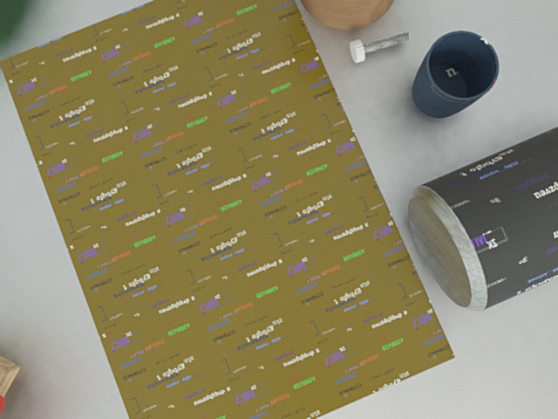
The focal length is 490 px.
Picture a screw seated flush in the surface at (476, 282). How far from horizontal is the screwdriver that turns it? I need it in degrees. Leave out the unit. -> 37
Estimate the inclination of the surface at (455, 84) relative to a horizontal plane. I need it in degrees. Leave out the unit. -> 0
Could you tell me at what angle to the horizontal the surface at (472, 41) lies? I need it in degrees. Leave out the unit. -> 89
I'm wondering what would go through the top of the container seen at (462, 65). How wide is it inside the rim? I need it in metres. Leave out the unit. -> 0.034
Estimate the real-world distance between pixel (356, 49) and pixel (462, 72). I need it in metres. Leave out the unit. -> 0.062
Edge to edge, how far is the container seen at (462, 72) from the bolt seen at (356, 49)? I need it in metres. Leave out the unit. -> 0.017
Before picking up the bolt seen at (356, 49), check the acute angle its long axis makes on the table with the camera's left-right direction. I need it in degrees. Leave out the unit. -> 17
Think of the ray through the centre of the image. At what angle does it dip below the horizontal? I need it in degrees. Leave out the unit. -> 83
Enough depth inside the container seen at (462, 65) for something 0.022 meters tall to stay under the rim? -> Yes.
